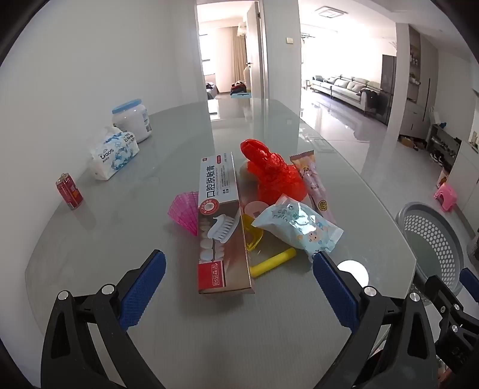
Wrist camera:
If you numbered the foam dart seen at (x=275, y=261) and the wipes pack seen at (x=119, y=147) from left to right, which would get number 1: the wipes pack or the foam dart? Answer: the wipes pack
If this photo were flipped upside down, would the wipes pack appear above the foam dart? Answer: no
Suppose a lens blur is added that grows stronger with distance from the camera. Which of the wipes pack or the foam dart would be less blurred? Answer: the foam dart
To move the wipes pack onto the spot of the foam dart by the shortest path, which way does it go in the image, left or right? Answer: right
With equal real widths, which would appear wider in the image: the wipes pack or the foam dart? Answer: the foam dart
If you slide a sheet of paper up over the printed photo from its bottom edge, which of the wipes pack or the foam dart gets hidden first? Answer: the foam dart
